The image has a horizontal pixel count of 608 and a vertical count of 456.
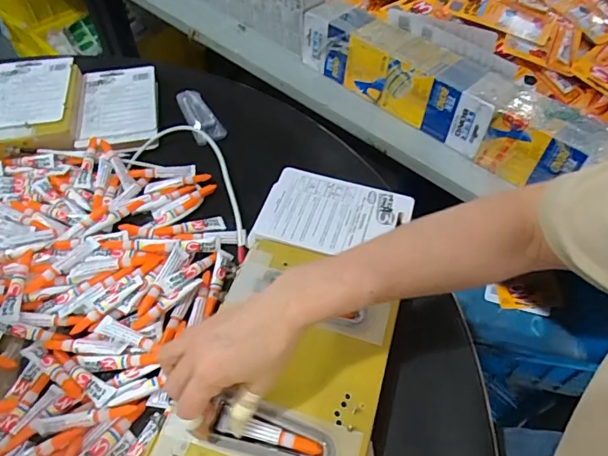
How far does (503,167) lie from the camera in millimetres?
609

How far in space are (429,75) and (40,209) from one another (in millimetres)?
536

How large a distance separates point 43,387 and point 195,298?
162 millimetres

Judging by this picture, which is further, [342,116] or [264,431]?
[342,116]

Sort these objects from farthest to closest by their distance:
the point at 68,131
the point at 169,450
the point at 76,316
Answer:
the point at 68,131 → the point at 76,316 → the point at 169,450

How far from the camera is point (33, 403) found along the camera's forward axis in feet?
1.380

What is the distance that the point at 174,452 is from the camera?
0.368 meters

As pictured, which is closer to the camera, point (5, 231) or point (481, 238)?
point (481, 238)

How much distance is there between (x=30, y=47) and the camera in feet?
6.470

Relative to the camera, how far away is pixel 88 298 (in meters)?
0.479

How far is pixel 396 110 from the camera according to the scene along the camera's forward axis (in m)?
0.689

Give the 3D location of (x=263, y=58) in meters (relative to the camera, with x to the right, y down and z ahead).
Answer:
(-0.079, -0.329, 0.875)

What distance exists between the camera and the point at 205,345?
0.338 metres

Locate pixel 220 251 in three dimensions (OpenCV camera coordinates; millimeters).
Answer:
(-98, 27, 528)

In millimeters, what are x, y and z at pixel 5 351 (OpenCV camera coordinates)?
(-296, 123, 448)

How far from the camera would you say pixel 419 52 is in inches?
26.12

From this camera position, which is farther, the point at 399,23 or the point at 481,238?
the point at 399,23

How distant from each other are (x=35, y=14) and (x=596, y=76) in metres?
2.075

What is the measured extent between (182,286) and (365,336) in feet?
0.657

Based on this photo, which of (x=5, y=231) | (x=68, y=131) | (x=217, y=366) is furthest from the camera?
(x=68, y=131)

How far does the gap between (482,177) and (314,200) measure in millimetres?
250

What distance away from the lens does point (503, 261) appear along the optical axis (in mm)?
352

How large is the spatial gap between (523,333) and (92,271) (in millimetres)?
722
